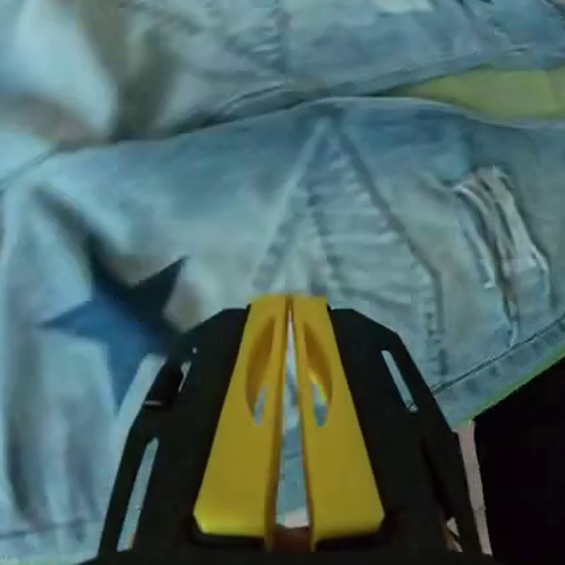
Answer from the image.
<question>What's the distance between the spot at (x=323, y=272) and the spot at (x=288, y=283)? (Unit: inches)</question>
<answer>Looks like 1.1 inches.</answer>
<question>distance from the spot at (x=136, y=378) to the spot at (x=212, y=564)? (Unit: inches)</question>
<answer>About 8.8 inches, straight-line.</answer>
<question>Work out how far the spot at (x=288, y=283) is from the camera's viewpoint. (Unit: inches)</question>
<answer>10.8 inches or so.</answer>
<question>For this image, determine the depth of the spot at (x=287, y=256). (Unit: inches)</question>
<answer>10.9 inches from the camera.</answer>
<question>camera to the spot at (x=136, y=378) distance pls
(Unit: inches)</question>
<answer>Roughly 9.7 inches from the viewpoint.</answer>
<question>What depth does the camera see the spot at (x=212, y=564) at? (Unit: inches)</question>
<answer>That's 1.8 inches.</answer>
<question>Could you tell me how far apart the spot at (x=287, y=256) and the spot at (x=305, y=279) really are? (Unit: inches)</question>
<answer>Roughly 0.9 inches in a straight line.</answer>
